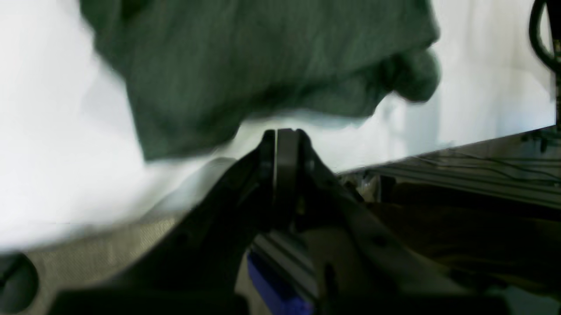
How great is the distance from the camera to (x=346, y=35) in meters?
0.134

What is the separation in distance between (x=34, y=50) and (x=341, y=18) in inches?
5.80

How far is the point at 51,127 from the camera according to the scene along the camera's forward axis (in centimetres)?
10.8

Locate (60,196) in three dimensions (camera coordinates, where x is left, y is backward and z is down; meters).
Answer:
(0.107, -0.112, 0.017)

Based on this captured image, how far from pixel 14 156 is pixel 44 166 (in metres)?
0.011

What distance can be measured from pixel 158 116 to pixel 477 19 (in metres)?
0.340

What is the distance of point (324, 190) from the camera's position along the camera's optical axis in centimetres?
8.3

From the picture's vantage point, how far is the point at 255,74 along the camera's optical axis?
125mm

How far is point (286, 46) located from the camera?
126 millimetres

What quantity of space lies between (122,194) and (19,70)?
69 millimetres

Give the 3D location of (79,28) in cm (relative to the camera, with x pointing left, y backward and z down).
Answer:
(9.6, -10.9, -6.1)

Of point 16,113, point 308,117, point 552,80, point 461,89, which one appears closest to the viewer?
point 16,113

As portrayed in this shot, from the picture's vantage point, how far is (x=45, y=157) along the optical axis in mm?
108

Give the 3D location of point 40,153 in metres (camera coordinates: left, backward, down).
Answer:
(0.112, -0.107, -0.003)

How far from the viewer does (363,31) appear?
136 millimetres

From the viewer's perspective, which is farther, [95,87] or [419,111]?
[419,111]

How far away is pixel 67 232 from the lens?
0.377 feet

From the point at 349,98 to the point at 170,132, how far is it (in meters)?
0.113

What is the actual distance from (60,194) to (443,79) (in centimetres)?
31.4

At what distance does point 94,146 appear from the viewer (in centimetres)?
11.7

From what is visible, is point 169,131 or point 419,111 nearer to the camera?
point 169,131

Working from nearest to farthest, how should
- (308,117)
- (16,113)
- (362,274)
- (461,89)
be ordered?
(362,274) → (16,113) → (308,117) → (461,89)

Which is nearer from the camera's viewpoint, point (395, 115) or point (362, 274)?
point (362, 274)
